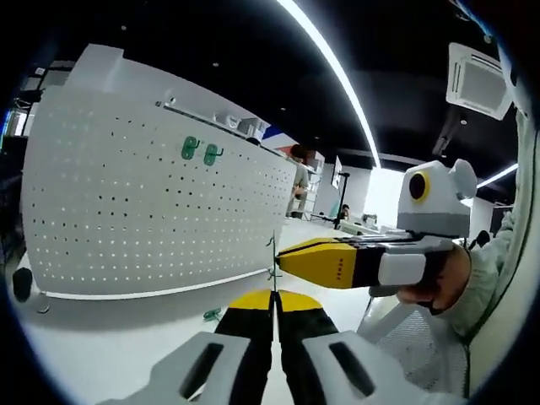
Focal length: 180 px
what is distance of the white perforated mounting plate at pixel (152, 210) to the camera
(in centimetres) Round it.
The depth is 27 cm.
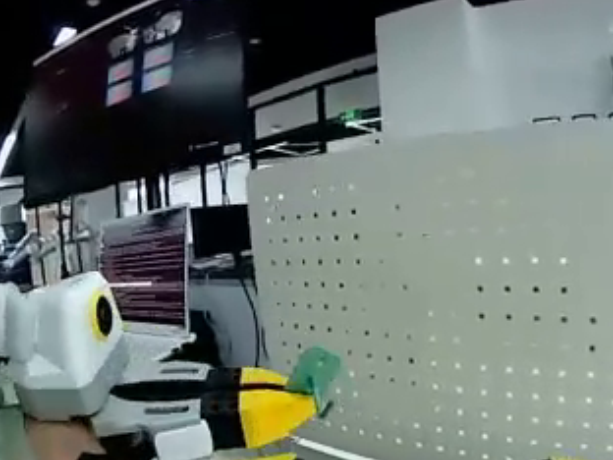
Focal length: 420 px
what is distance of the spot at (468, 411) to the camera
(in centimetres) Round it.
The depth is 36 cm.
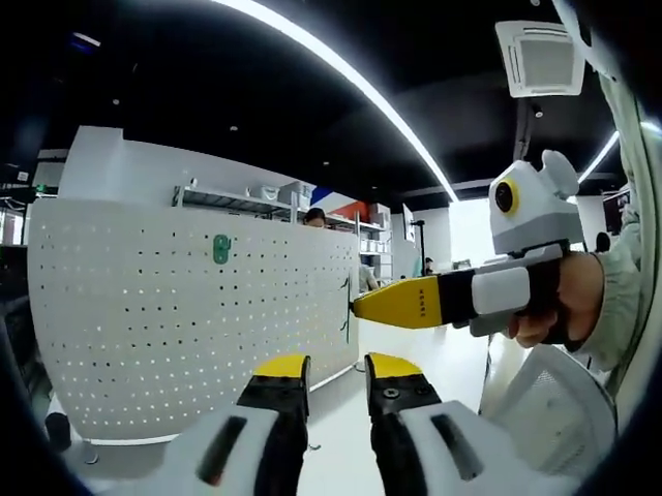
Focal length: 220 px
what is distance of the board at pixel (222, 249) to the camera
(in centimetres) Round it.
The depth is 30 cm.
